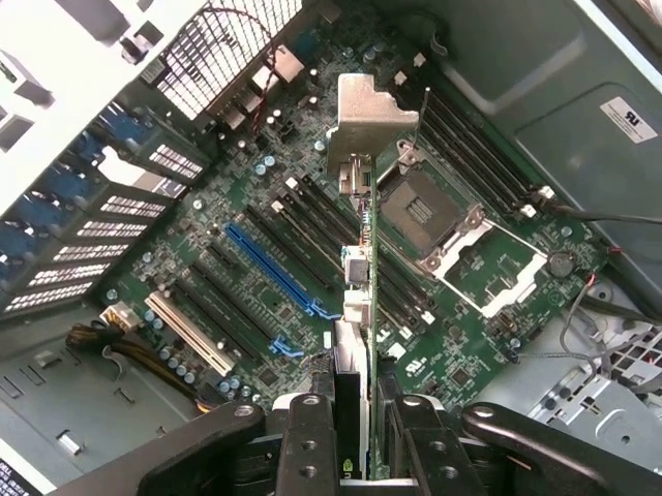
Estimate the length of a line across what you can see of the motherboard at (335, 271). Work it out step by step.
Physical size ≈ 30.5 cm
Edges: (220, 391), (482, 119)
Size in the image = √((482 - 220)² + (391 - 119)²) = 378 px
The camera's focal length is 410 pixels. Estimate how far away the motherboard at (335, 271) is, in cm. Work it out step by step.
Distance = focal length × physical size / size in the image = 410 × 30.5 / 378 = 33.1 cm
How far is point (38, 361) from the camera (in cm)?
23.7
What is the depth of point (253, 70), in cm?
29.4
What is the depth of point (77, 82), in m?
0.173
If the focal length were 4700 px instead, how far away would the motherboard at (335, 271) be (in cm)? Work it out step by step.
Distance = focal length × physical size / size in the image = 4700 × 30.5 / 378 = 379.2 cm
